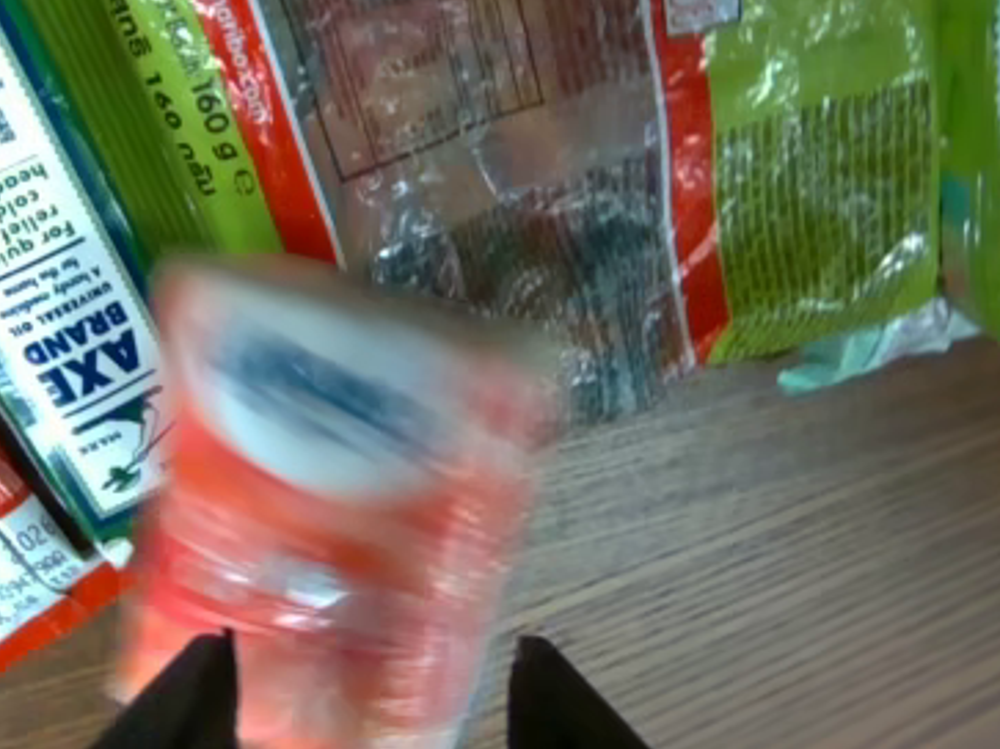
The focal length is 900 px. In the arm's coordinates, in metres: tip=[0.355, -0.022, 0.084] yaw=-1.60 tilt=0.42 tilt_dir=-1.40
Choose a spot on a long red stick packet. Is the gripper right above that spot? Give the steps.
Long red stick packet: pixel (4, 582)
Going straight down, the gripper lands at: (183, 375)
Error right in the image ≈ -0.037 m
Error up in the image ≈ -0.030 m
Image right, in the arm's axes = (cos(yaw), sin(yaw)) = (cos(-1.60), sin(-1.60)) = (-0.029, -1.000)
Image up, in the arm's axes = (-sin(yaw), cos(yaw)) = (1.000, -0.029)
Move = error right · image right + error up · image up = -0.037 · (-0.029, -1.000) + (-0.030) · (1.000, -0.029) = (-0.029, 0.038) m
Goal = tip + move = (0.355, -0.022) + (-0.029, 0.038) = (0.326, 0.016) m
Length of the move = √((-0.029)² + 0.038²) = 0.048 m
Lined up (within 0.02 m)? 0.048 ≥ 0.02, so no
